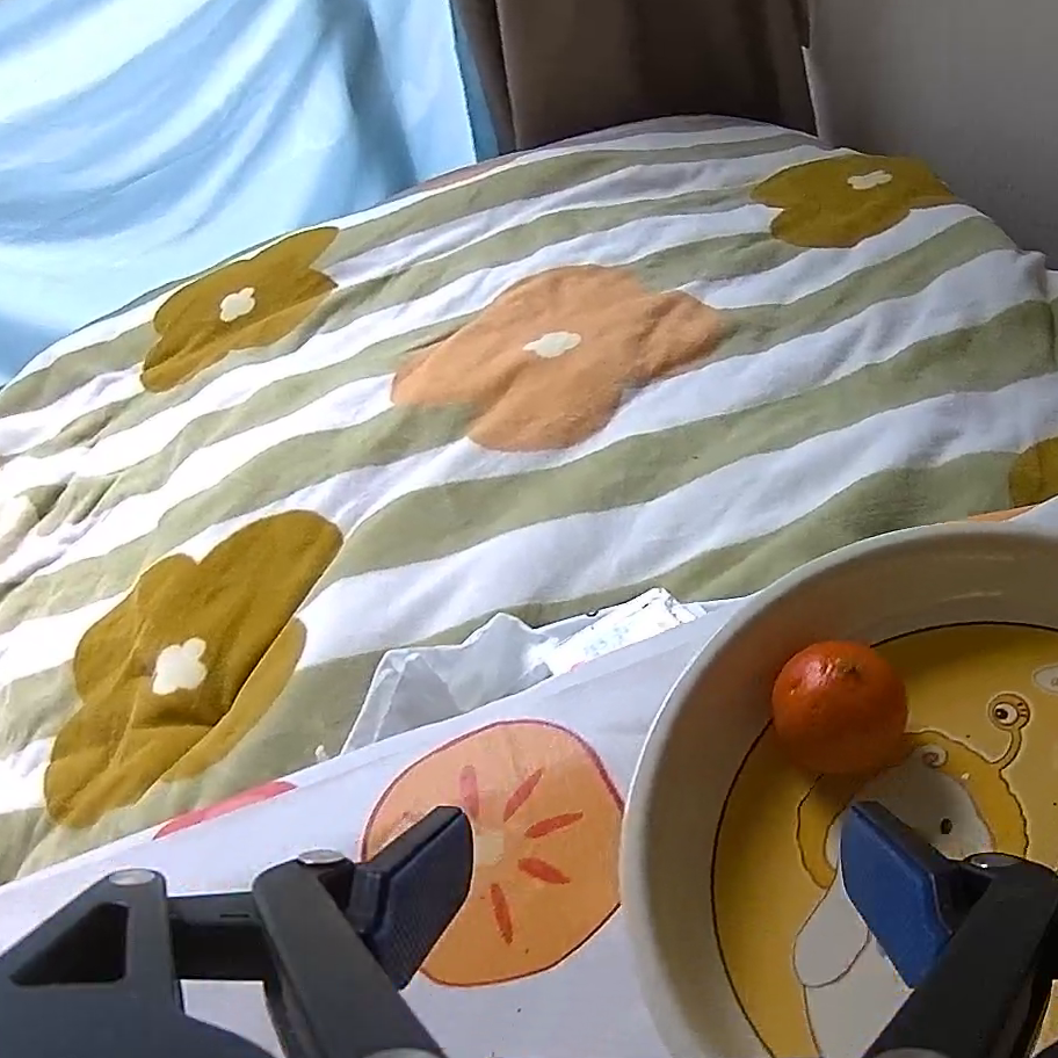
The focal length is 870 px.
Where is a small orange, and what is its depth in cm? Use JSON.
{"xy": [840, 705], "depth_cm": 22.0}
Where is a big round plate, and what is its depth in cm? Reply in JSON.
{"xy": [672, 752], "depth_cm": 21.7}
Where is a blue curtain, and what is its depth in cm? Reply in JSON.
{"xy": [92, 137], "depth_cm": 97.6}
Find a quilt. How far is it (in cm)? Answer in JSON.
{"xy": [463, 311], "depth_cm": 80.2}
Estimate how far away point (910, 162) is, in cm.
89.0
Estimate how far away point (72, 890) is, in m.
0.252
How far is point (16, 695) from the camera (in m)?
0.586
